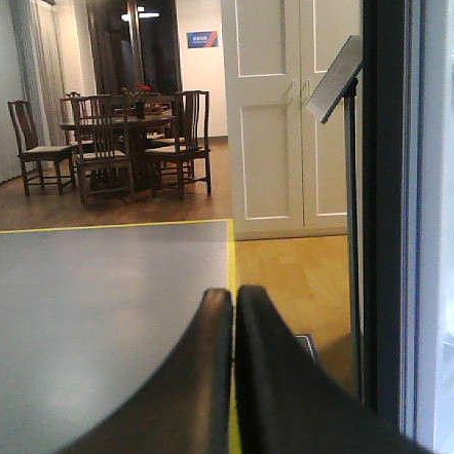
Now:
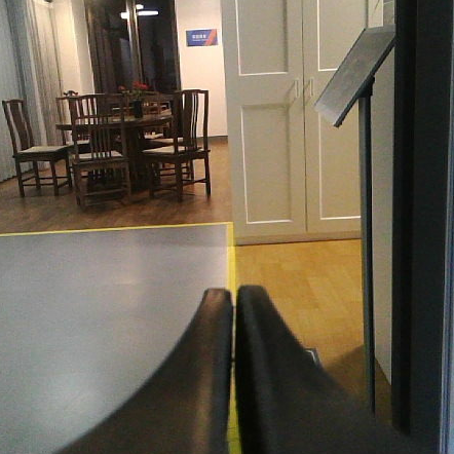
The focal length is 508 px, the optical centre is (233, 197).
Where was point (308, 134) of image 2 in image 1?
[305, 133]
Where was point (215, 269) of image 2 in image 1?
[215, 263]
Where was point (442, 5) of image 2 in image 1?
[395, 24]
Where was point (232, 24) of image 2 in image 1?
[232, 27]
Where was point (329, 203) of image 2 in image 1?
[325, 200]
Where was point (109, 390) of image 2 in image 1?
[116, 372]
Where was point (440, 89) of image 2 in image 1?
[395, 91]
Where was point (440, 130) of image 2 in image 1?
[395, 124]
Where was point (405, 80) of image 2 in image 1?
[369, 83]
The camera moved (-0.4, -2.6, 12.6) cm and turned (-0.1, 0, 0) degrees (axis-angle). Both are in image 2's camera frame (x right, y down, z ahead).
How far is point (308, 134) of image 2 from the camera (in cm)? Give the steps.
Match in image 1: (305, 133)
Lens distortion: small
Corrected for the turn = (305, 133) rotated by (0.1, 0, 0) degrees = (305, 132)
Shift in x = 305 - 308 = -3 px, too small to triangulate
Depth by eye ≈ 330.7 cm
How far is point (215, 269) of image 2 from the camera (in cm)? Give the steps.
Match in image 1: (215, 263)
Lens distortion: small
Corrected for the turn = (215, 263) rotated by (0.1, 0, 0) degrees = (215, 262)
Shift in y = 262 - 269 = -7 px, too small to triangulate
Depth by eye ≈ 304.4 cm
